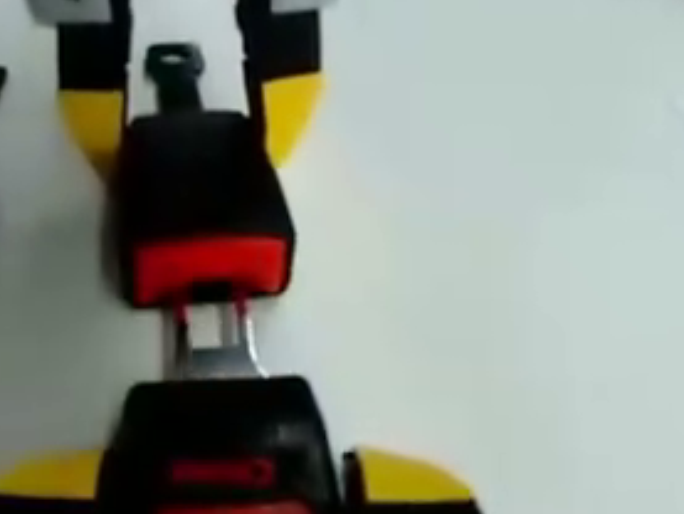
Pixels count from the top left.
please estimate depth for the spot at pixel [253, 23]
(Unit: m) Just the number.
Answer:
0.143
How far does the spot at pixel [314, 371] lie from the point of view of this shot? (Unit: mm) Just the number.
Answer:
154
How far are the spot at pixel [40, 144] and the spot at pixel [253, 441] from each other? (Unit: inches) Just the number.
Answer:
6.1
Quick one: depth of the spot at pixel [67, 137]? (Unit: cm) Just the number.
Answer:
19.1
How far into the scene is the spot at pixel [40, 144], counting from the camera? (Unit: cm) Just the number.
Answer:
18.5
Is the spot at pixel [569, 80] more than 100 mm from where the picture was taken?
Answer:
yes
